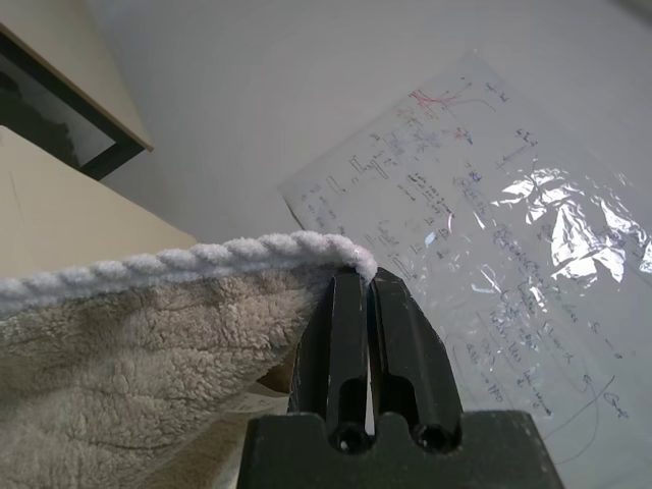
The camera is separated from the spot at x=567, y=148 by 1.125 m.
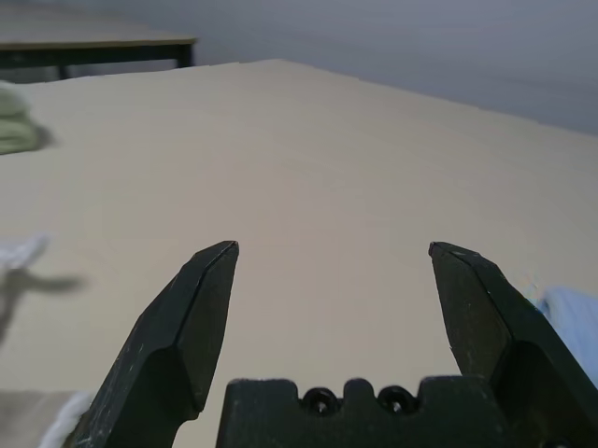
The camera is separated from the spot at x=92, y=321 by 0.218 m.
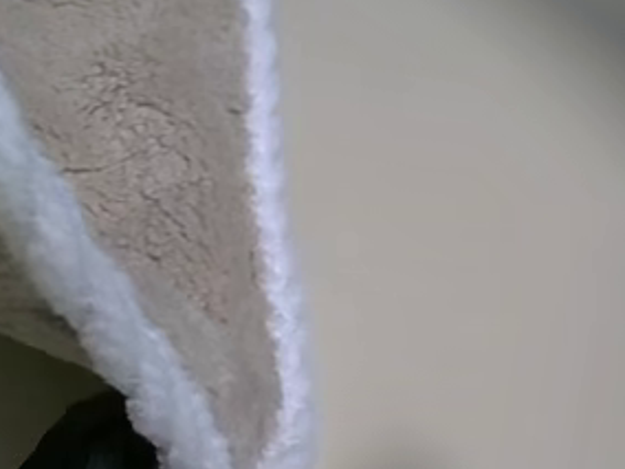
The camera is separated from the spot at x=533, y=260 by 0.236 m.
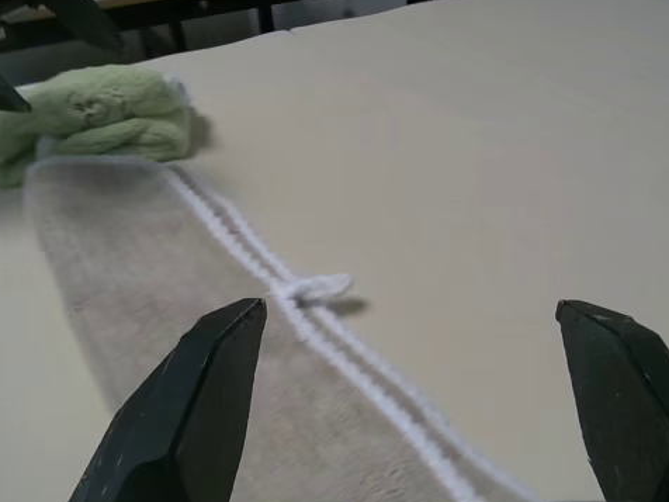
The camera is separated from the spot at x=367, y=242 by 0.377 m.
